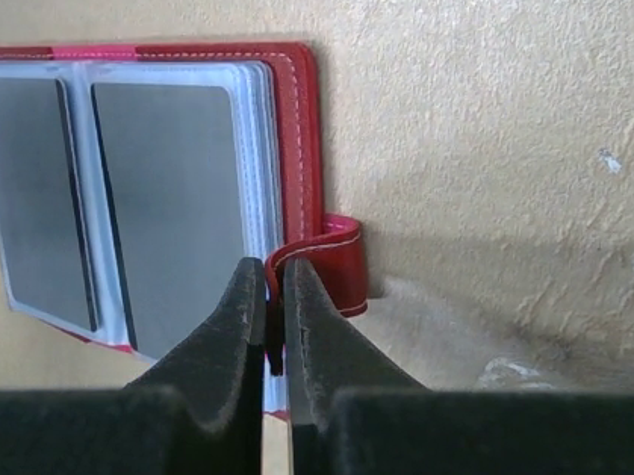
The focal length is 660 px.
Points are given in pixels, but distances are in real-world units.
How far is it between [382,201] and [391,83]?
1.06 inches

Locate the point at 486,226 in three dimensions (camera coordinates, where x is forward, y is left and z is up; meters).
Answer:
(0.137, -0.035, 0.002)

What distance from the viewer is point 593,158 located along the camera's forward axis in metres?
0.12

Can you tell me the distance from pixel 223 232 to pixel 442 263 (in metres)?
0.06

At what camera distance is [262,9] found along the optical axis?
0.15 metres

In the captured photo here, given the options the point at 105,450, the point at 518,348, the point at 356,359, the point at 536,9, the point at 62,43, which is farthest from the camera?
the point at 62,43

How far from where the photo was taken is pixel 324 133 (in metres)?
0.15

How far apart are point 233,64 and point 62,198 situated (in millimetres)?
90

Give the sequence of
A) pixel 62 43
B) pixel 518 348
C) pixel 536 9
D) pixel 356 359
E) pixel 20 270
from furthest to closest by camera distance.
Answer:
pixel 20 270 → pixel 62 43 → pixel 518 348 → pixel 536 9 → pixel 356 359

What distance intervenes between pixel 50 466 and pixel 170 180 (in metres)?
0.15

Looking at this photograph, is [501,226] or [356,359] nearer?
[356,359]

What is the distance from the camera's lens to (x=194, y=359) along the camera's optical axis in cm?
8.8

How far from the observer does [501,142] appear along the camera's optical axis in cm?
13.0

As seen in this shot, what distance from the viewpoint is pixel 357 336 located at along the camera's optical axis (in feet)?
0.32

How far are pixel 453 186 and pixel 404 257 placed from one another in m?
0.02

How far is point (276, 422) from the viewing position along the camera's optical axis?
3.27 inches

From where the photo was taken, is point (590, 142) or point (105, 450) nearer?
point (105, 450)

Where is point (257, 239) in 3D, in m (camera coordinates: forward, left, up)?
(0.161, 0.015, 0.000)

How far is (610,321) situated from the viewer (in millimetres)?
129

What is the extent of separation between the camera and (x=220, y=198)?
0.16 meters

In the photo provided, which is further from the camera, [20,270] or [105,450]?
[20,270]

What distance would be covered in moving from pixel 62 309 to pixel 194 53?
112mm

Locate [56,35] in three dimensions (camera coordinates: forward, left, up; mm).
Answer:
(202, 83, 64)
